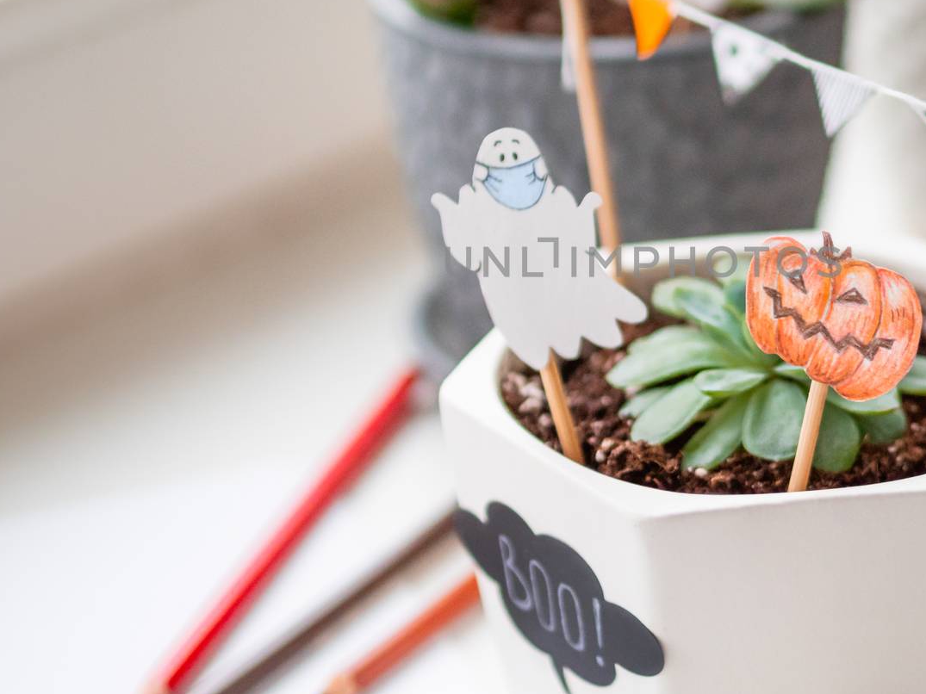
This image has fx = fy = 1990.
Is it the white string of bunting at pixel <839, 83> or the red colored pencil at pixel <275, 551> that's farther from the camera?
The red colored pencil

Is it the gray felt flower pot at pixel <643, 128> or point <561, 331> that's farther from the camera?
The gray felt flower pot at pixel <643, 128>

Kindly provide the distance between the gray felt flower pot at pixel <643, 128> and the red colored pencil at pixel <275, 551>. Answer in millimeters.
134mm

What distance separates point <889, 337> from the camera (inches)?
14.1in

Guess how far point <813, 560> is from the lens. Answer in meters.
0.360m

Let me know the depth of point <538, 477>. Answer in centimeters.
37.3cm

